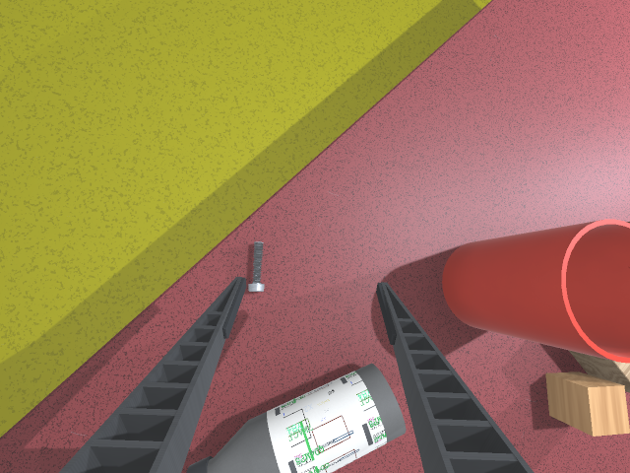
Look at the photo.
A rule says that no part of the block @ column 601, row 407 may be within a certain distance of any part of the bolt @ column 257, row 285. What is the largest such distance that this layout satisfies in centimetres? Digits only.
27
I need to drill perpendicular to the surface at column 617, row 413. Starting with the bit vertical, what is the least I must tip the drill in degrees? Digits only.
0
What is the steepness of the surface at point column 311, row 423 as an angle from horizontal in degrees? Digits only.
40
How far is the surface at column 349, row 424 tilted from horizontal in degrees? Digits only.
16
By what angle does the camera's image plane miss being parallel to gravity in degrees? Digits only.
78
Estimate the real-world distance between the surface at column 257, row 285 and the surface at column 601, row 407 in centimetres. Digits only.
30
